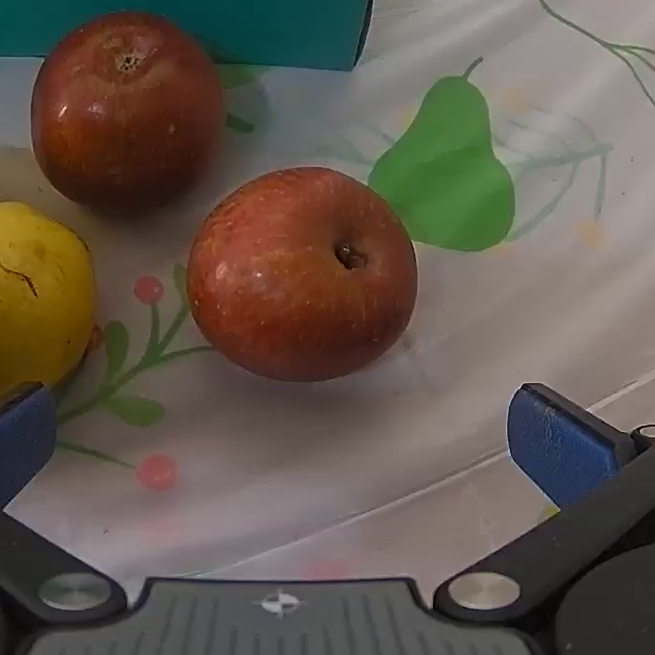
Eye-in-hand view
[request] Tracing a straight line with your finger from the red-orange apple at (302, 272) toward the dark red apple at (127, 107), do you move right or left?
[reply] Left
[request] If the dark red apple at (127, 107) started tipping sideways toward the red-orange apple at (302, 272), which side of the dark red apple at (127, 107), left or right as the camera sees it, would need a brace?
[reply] Right
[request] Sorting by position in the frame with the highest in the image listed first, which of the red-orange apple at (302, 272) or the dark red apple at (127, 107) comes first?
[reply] The dark red apple
